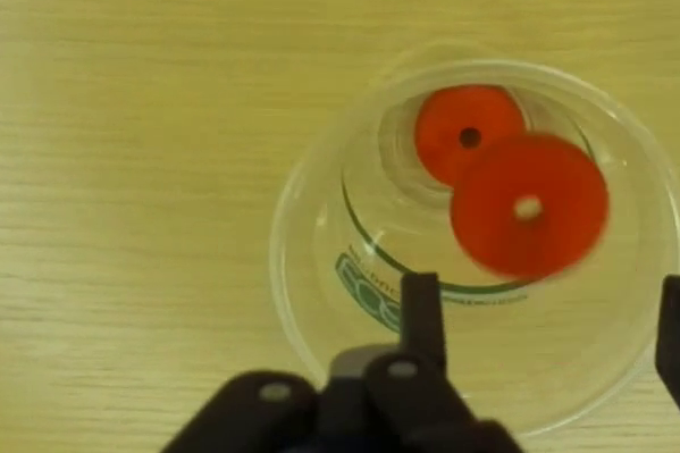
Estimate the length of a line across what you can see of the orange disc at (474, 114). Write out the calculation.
Physical span ≈ 3.4 cm
Endpoints: (419, 158), (505, 91)
Span in pixels = √((505 − 419)² + (158 − 91)²) = 109 px
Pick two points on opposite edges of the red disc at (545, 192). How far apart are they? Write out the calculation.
Physical span ≈ 4.2 cm
Endpoints: (475, 262), (585, 153)
Span in pixels = √((585 − 475)² + (262 − 153)²) = 155 px
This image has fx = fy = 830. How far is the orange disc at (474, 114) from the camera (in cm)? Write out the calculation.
Depth = focal length × physical span / span in pixels = 830 × 3.4 / 109 = 25.9 cm
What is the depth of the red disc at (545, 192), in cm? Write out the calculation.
Depth = focal length × physical span / span in pixels = 830 × 4.2 / 155 = 22.5 cm
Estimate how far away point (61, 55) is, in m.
0.28
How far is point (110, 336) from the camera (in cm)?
31.3
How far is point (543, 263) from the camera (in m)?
0.23
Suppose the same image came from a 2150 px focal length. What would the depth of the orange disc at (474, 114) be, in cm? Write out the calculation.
Depth = focal length × physical span / span in pixels = 2150 × 3.4 / 109 = 67.1 cm
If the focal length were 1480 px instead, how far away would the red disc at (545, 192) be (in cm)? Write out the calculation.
Depth = focal length × physical span / span in pixels = 1480 × 4.2 / 155 = 40.1 cm
